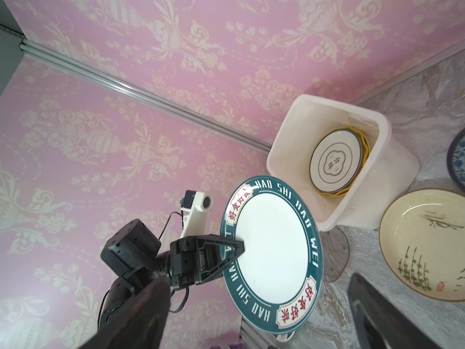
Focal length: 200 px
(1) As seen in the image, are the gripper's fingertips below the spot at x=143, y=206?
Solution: Yes
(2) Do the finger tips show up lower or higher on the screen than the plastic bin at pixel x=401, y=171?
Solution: Lower
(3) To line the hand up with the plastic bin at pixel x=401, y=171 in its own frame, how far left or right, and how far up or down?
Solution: Right by 11.4 inches, then down by 3.4 inches
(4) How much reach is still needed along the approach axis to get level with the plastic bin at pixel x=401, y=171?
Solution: Approx. 11.3 inches
